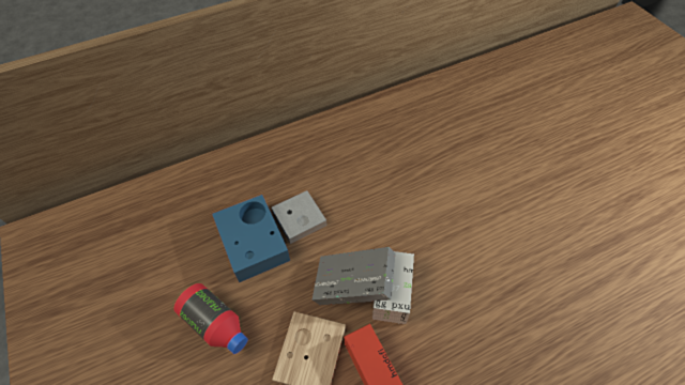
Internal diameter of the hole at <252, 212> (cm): 4.8 cm
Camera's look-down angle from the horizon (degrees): 56 deg
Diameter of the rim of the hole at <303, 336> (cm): 2.7 cm
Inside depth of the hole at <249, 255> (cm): 0.5 cm
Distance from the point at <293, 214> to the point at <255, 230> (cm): 8.1 cm
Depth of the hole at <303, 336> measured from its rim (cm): 0.5 cm
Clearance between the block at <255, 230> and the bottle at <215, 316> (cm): 4.5 cm
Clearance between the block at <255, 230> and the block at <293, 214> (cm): 0.7 cm
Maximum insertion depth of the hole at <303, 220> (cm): 0.5 cm
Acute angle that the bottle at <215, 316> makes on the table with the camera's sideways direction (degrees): 39 deg
